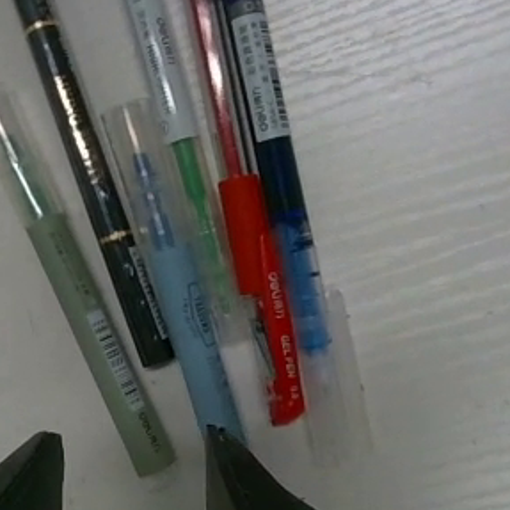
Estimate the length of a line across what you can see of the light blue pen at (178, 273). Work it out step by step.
Real size: about 1.2 cm
Endpoints: (154, 280), (198, 268)
Size in the image = sqrt((198 - 154)^2 + (280 - 268)^2) = 46 px
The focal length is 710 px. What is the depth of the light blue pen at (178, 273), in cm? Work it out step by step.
Depth = focal length * real size / size in the image = 710 * 1.2 / 46 = 18.5 cm
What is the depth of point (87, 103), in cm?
18.8
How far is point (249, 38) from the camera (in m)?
0.17
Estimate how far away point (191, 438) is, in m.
0.20
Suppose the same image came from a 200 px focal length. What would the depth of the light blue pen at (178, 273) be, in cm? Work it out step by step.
Depth = focal length * real size / size in the image = 200 * 1.2 / 46 = 5.2 cm
